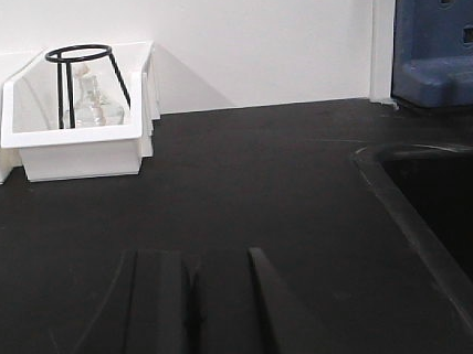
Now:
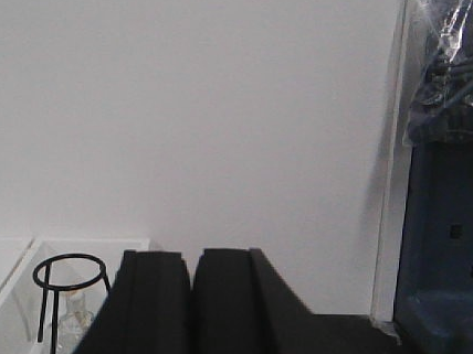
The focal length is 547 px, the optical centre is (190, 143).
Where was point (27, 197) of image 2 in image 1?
[31, 10]
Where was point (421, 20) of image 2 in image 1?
out of view
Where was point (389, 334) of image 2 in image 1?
[387, 103]
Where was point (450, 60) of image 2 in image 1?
out of view
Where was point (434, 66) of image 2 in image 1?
out of view
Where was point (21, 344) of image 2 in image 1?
[43, 126]
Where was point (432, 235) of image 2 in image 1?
[424, 0]
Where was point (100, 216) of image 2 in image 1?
[103, 23]
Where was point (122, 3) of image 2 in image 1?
out of view
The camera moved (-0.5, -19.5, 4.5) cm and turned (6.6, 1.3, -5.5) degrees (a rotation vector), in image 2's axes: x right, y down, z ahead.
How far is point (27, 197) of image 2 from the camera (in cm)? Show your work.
Same point in image 1: (31, 10)
Lens distortion: small
Corrected for the turn = (31, 10) rotated by (-6.6, -1.3, 5.5) degrees = (32, 60)
Parallax in y = 60 - 197 = -137 px
Pixels from centre = 60 - 143 = -83 px
Depth = (focal length * move down - pixels from centre * move ahead) / parallax = (547 * (-19.5) - (-83) * 4.5) / (-137) = (-10666.5 - (-373.5)) / (-137) = -10293 / (-137) = 75.1 cm
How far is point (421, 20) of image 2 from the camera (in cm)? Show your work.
Same point in image 1: out of view, so can't triangulate
Depth ~ 65.2 cm
